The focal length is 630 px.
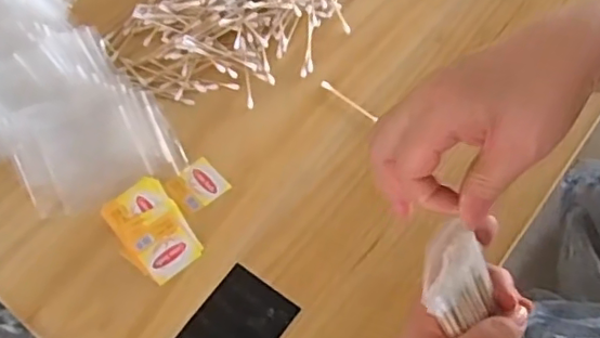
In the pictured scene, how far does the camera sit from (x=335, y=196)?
51.7cm

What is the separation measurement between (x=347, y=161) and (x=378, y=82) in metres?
0.093

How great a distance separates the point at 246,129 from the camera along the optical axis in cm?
55.1

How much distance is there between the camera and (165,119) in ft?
1.776

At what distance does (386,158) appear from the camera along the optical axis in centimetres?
34.9

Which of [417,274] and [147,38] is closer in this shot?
[417,274]

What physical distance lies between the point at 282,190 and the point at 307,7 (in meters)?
0.199

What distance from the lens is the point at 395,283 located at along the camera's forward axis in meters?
0.478

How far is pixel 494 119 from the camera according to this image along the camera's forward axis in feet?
1.035

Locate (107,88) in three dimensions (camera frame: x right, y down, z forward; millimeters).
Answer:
(-167, -70, 547)

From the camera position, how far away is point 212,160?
0.531m

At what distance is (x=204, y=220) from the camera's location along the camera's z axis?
503 mm

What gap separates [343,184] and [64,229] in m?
0.224

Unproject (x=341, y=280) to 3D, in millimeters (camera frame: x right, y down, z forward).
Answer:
(32, 85, 481)

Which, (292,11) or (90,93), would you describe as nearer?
(90,93)

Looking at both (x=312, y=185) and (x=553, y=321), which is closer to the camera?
(x=312, y=185)

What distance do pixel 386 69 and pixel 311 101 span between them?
8.1cm

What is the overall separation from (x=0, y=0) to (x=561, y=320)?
0.802 meters

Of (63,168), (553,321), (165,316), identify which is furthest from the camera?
(553,321)

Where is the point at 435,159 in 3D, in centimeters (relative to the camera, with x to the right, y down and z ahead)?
(7.1, -0.5, 32.6)

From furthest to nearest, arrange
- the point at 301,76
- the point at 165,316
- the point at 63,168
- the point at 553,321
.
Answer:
the point at 553,321
the point at 301,76
the point at 63,168
the point at 165,316

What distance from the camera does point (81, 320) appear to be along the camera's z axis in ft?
1.501

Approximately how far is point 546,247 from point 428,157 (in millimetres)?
741
